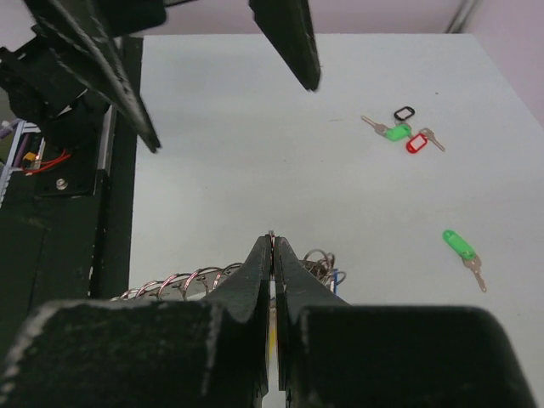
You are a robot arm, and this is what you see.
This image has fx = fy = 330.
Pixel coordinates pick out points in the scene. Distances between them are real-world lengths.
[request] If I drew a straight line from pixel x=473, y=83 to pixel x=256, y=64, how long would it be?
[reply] ~41.6 centimeters
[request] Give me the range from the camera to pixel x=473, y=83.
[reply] ~63.1 centimeters
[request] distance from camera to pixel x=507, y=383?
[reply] ~3.0 centimeters
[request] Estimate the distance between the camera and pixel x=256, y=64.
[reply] ~60.4 centimeters
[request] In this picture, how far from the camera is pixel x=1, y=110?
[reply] ~49.5 centimeters
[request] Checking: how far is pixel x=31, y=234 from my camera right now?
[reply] ~40.0 centimeters
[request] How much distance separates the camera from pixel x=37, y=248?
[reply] ~39.1 centimeters
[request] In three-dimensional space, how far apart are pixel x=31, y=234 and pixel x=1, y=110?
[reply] ~23.3 centimeters
